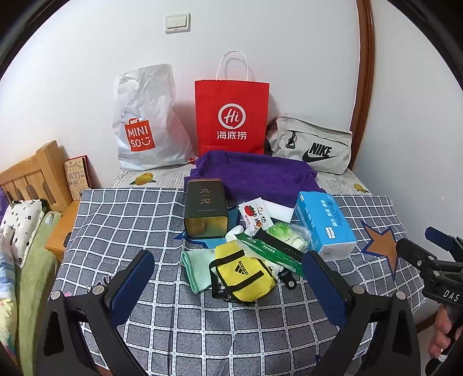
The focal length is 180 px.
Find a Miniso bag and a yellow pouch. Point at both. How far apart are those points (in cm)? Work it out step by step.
Miniso bag: pixel (152, 137), depth ≈ 44.9 cm
Yellow pouch: pixel (246, 278), depth ≈ 25.7 cm
Offset across the image ≈ 38.7 cm
Depth offset = 44.9 - 25.7 = 19.2 cm
Total distance = √(offset across the image² + depth offset²) = √(38.7² + 19.2²) = 43.2 cm
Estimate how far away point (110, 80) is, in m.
0.456
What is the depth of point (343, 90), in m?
0.556
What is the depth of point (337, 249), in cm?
27.8
